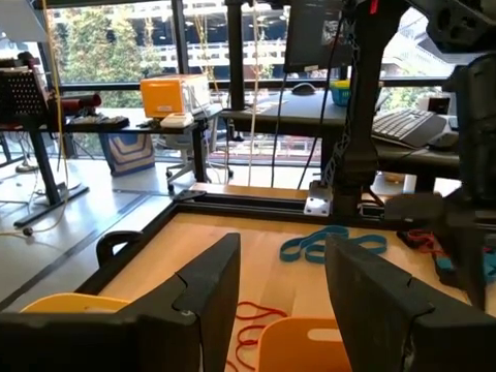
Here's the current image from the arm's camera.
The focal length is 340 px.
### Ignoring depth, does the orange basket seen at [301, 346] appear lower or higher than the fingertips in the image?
Lower

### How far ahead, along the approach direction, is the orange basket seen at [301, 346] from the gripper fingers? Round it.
16 cm

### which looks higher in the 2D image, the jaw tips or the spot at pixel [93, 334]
The jaw tips

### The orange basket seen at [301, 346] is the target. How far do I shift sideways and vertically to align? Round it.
Right by 4 cm; down by 21 cm

